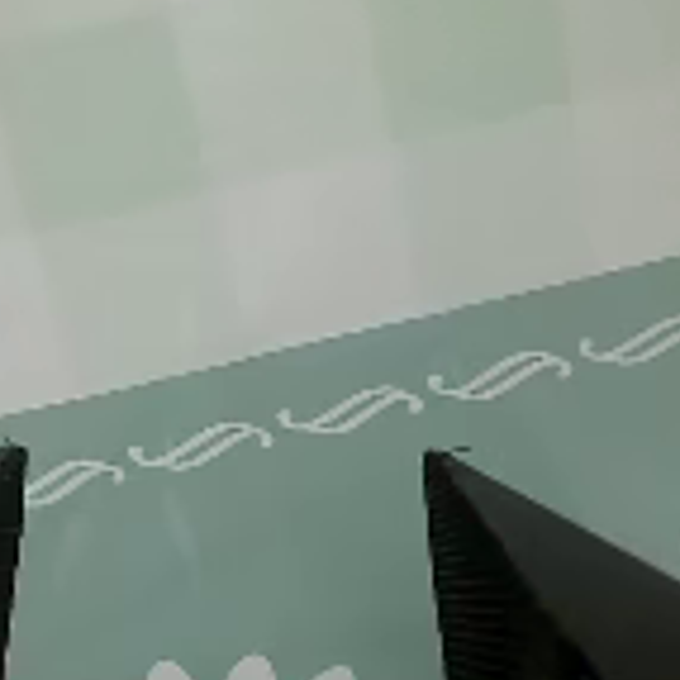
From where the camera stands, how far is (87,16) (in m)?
0.224

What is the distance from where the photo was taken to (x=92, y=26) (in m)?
0.225

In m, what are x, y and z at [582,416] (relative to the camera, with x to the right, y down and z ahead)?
(0.055, 0.017, 0.268)

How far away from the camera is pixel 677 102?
0.246 meters

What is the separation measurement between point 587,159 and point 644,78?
0.065 ft

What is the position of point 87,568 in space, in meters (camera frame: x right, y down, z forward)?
(-0.059, 0.054, 0.265)

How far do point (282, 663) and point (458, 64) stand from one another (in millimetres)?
147

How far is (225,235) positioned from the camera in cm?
24.3

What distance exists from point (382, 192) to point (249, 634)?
0.366ft

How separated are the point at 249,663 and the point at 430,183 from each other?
12.4cm

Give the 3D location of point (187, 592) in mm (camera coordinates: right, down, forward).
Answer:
(-36, 60, 270)

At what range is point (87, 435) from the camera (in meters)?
0.254

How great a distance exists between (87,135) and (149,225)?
2.3 centimetres

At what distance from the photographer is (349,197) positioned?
24.4cm

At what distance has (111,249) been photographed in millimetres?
240

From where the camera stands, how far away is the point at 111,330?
246 mm

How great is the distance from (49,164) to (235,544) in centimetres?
9.8

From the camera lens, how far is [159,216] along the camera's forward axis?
239 millimetres
